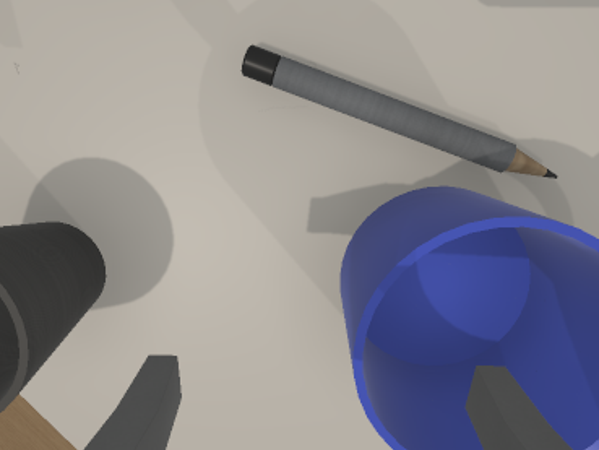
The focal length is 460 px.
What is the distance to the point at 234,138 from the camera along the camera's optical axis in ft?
0.683

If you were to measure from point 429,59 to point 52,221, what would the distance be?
188mm

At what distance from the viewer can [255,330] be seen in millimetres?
226

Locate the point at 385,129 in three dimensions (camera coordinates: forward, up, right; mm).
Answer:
(198, 41, 36)

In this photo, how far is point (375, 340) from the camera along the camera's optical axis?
0.220 metres

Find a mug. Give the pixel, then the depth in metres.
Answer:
(495,315), 0.216 metres

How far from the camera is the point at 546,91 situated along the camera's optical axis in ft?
0.657

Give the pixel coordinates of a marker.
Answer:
(388, 112)

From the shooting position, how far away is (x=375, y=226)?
188 millimetres

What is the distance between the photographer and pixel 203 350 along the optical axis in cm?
22.9

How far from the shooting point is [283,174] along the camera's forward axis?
210 millimetres

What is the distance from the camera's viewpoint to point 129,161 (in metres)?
0.211

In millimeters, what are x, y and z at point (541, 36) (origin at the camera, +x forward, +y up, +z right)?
(196, 78, 100)
